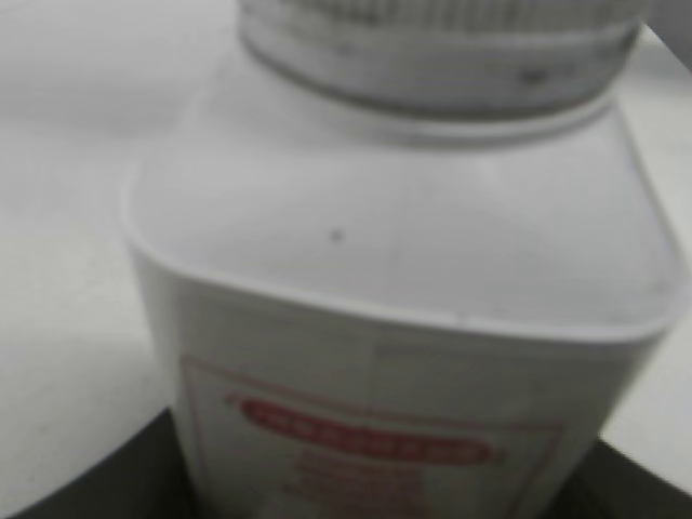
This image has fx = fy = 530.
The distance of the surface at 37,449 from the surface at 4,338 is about 38 millimeters.
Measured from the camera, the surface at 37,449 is 125 millimeters away.
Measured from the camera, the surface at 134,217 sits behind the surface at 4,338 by 40 millimeters.
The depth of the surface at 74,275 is 167 millimeters.
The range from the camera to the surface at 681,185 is 242 millimeters.
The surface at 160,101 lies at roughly 258 millimeters from the camera.
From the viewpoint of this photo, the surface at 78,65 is 278 millimeters away.
